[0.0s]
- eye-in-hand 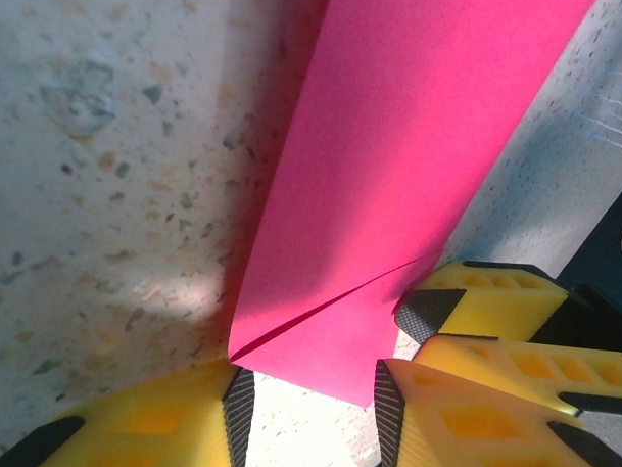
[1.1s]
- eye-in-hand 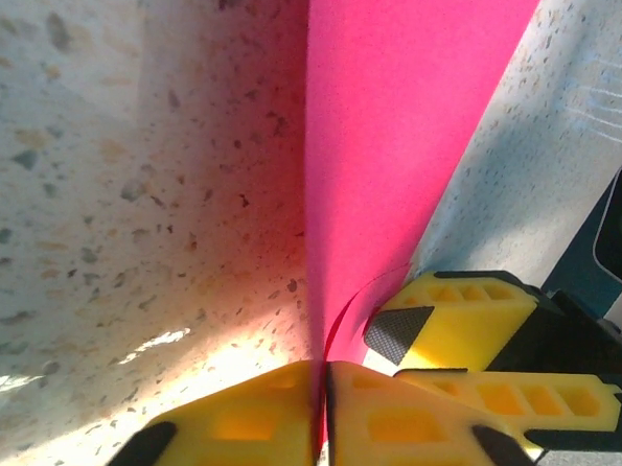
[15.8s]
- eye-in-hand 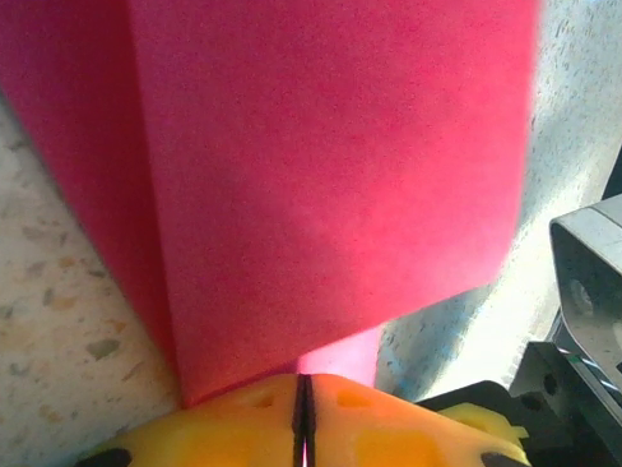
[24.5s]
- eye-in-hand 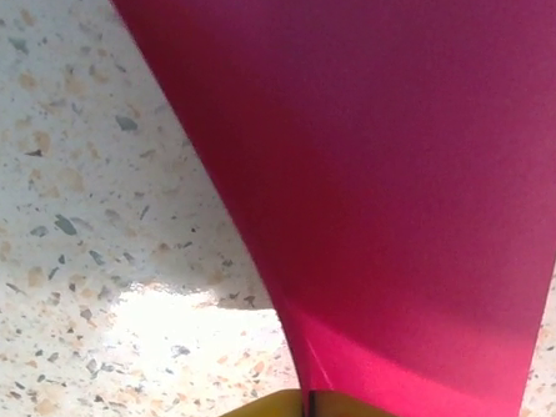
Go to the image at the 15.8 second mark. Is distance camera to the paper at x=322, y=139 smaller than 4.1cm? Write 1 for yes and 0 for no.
0
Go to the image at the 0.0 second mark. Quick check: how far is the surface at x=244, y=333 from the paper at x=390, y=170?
Just about 4.8cm.
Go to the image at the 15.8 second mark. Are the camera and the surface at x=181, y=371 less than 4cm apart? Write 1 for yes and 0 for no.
0
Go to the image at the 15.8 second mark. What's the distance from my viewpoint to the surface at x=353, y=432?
Somewhere near 6.9cm.
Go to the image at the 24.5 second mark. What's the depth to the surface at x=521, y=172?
10.0cm, roughly.
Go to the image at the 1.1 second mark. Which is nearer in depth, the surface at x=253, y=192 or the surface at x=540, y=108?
It's the surface at x=253, y=192.
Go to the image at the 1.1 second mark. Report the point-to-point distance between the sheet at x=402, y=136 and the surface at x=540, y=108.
It's about 10.5cm.
